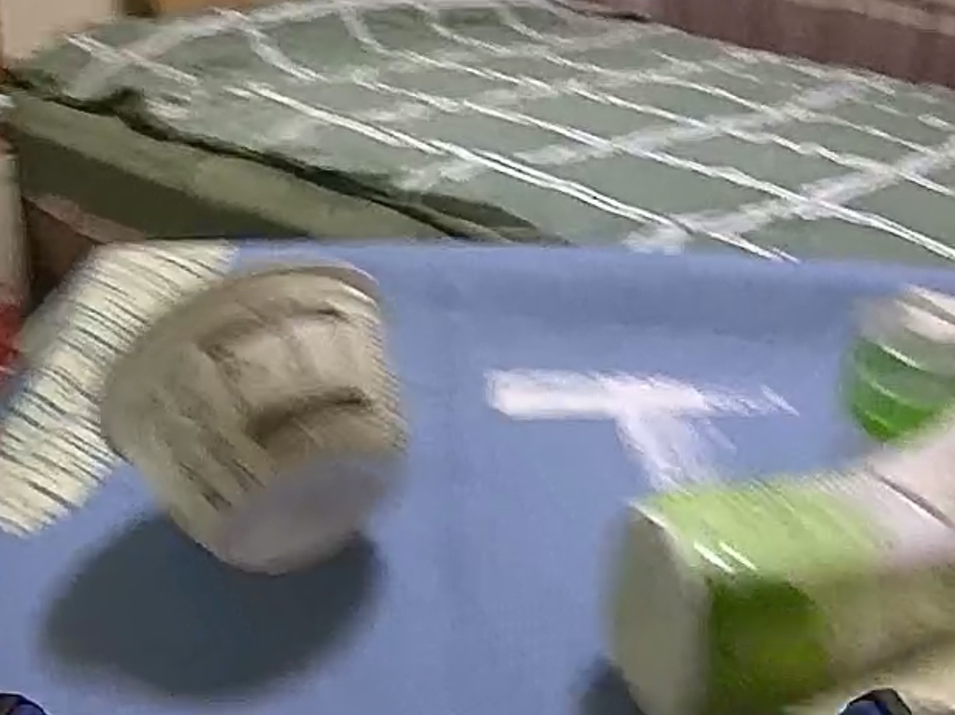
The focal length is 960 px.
- With col = 1 - int(2 * x / width), which index would the white paper cup get, column 1 or column 0?
= column 1
- If you were aiming the camera, would you swing it left or right to put the white paper cup dead centre?
= left
